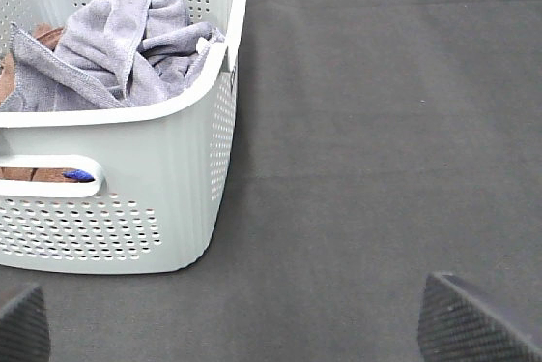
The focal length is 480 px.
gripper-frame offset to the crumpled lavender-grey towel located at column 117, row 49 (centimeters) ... left by 10.4; up by 3.2; forward by 37.8
